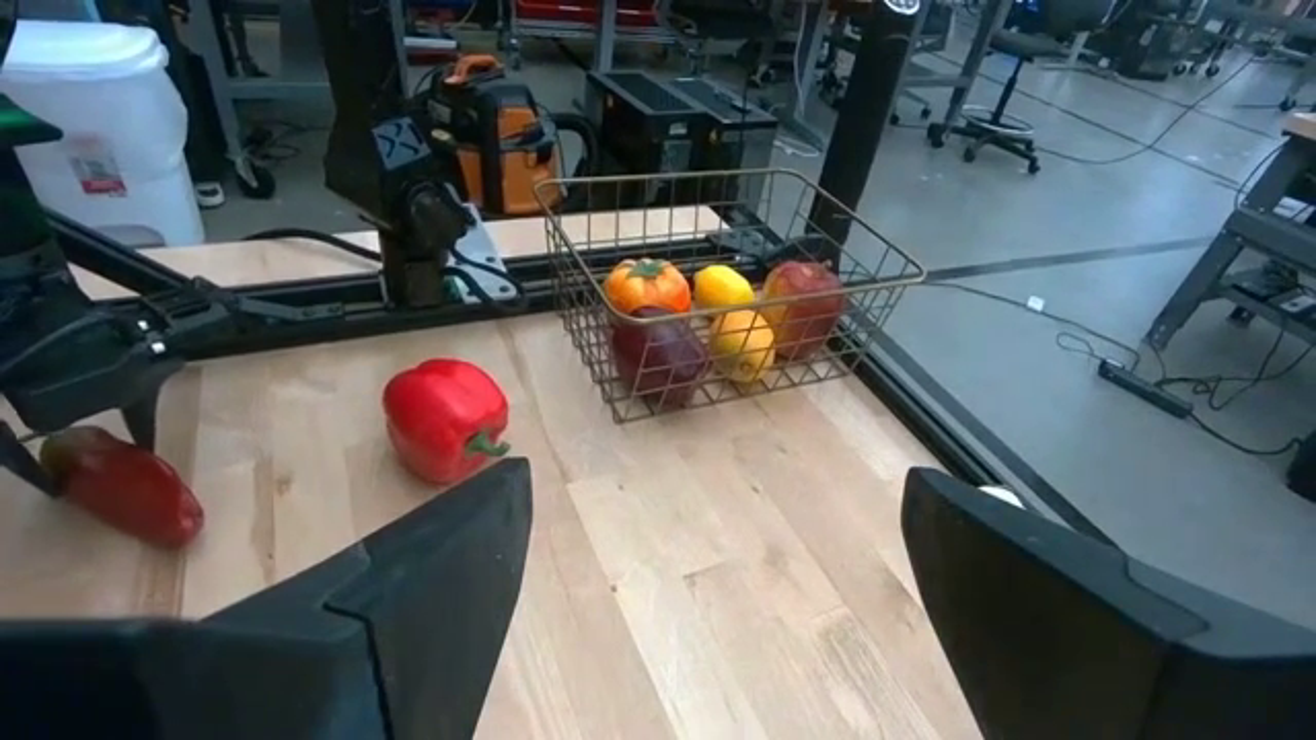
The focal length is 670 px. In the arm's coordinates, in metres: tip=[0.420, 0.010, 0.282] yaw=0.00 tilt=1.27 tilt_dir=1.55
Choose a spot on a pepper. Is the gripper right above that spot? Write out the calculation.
Pepper: at (124, 490)
Going straight down, the gripper lands: below the image
Gap right in the image ≈ -0.318 m
Gap up in the image ≈ 0.191 m
Image right, in the arm's axes = (cos(yaw), sin(yaw)) = (cos(0.00), sin(0.00)) = (1.000, 0.000)
Image up, in the arm's axes = (-sin(yaw), cos(yaw)) = (0.000, 1.000)
Move = gap right × image right + gap up × image up = -0.318 × (1.000, 0.000) + 0.191 × (0.000, 1.000) = (-0.318, 0.191) m
New position = tip + move = (0.420, 0.010) + (-0.318, 0.191) = (0.102, 0.201) m
Length of the move = √((-0.318)² + 0.191²) = 0.371 m
Lined up (within 0.02 m)? 0.371 ≥ 0.02, so no
